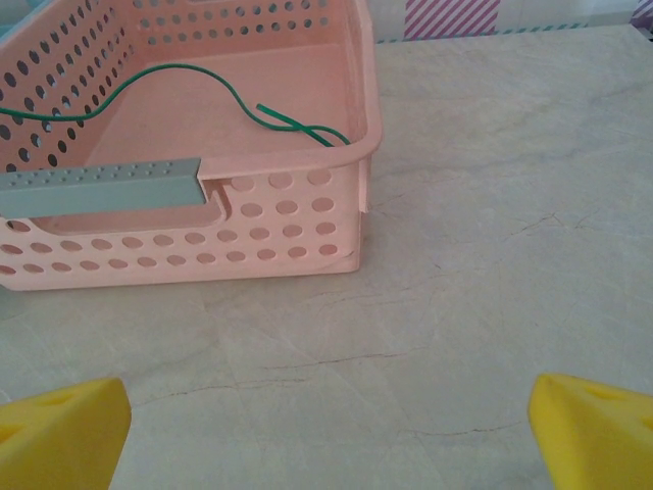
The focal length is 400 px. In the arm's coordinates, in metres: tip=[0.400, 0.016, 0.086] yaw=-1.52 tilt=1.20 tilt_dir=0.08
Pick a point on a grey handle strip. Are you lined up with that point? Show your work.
Grey handle strip: at (97, 186)
Where the gripper would land if lowered vertically: (343, 476)
Gap right in the image ≈ -0.079 m
Gap up in the image ≈ 0.072 m
Image right, in the arm's axes = (cos(yaw), sin(yaw)) = (cos(-1.52), sin(-1.52)) = (0.051, -0.999)
Image up, in the arm's axes = (-sin(yaw), cos(yaw)) = (0.999, 0.051)
Move = gap right × image right + gap up × image up = -0.079 × (0.051, -0.999) + 0.072 × (0.999, 0.051) = (0.068, 0.083) m
Target = tip + move = (0.400, 0.016) + (0.068, 0.083) = (0.468, 0.099) m
Distance to move = √(0.068² + 0.083²) = 0.107 m
Lined up (within 0.02 m)? 0.107 ≥ 0.02, so no
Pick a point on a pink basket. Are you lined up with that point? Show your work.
Pink basket: at (347, 162)
Where the gripper would land if lowered vertically: (343, 476)
Gap right in the image ≈ 0.008 m
Gap up in the image ≈ 0.076 m
Image right, in the arm's axes = (cos(yaw), sin(yaw)) = (cos(-1.52), sin(-1.52)) = (0.051, -0.999)
Image up, in the arm's axes = (-sin(yaw), cos(yaw)) = (0.999, 0.051)
Move = gap right × image right + gap up × image up = 0.008 × (0.051, -0.999) + 0.076 × (0.999, 0.051) = (0.076, -0.004) m
Target = tip + move = (0.400, 0.016) + (0.076, -0.004) = (0.476, 0.012) m
Distance to move = √(0.076² + (-0.004)²) = 0.076 m
Lined up (within 0.02 m)? 0.076 ≥ 0.02, so no
